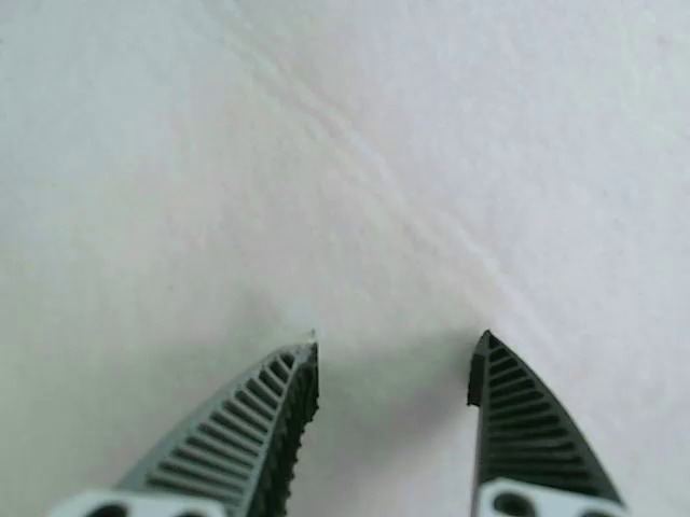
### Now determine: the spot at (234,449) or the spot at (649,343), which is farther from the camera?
spot at (649,343)

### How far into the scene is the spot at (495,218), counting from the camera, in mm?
136

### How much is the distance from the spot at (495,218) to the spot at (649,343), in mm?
53

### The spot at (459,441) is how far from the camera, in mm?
139

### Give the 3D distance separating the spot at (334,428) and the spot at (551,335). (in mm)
67

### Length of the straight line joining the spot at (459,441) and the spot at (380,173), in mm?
79

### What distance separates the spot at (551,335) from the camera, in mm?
135

